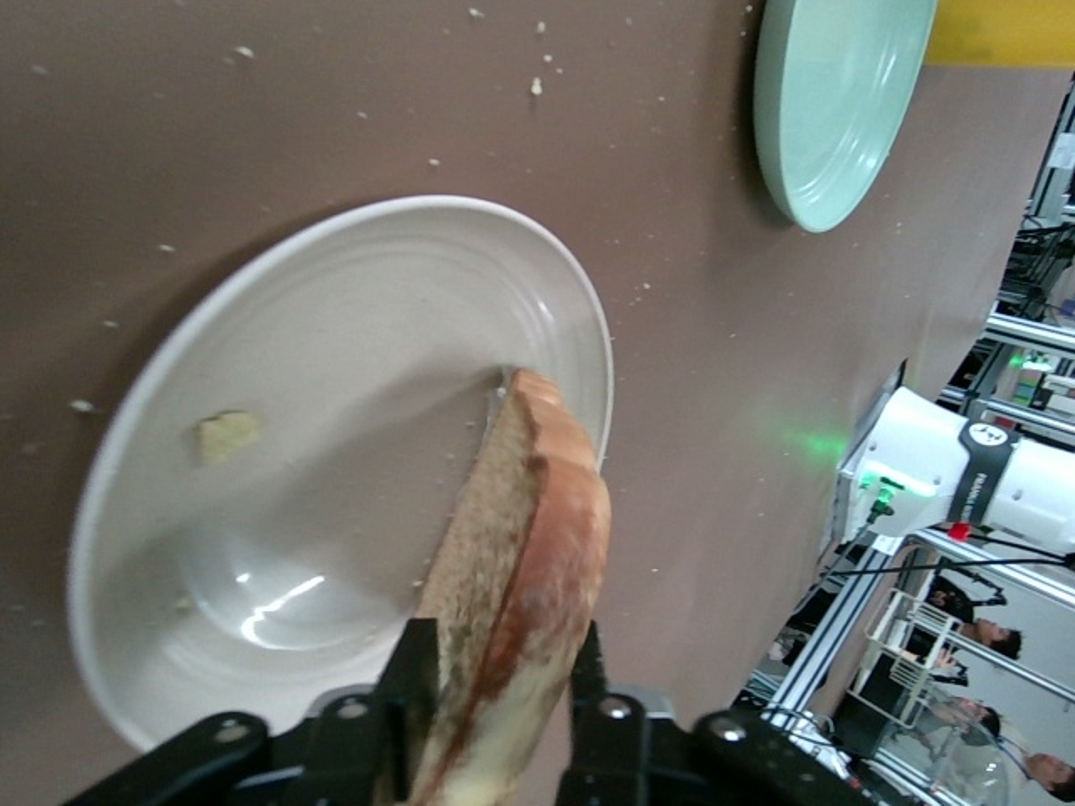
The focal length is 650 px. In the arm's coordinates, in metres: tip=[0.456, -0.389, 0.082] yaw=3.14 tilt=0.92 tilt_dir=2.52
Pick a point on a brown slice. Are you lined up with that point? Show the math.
Brown slice: pixel (513, 583)
Spot straight below the gripper: (438, 604)
Offset right in the picture: about -0.003 m
Offset up in the picture: about 0.034 m
Picture right, in the arm's axes = (cos(yaw), sin(yaw)) = (cos(3.14), sin(3.14)) = (-1.000, 0.002)
Picture up, in the arm's axes = (-sin(yaw), cos(yaw)) = (-0.002, -1.000)
Move = offset right * picture right + offset up * picture up = -0.003 * (-1.000, 0.002) + 0.034 * (-0.002, -1.000) = (0.003, -0.034) m
New position = tip + move = (0.456, -0.389) + (0.003, -0.034) = (0.459, -0.423) m
Distance to move = sqrt(0.003^2 + (-0.034)^2) = 0.034 m
Lined up (within 0.02 m)? 0.034 >= 0.02, so no
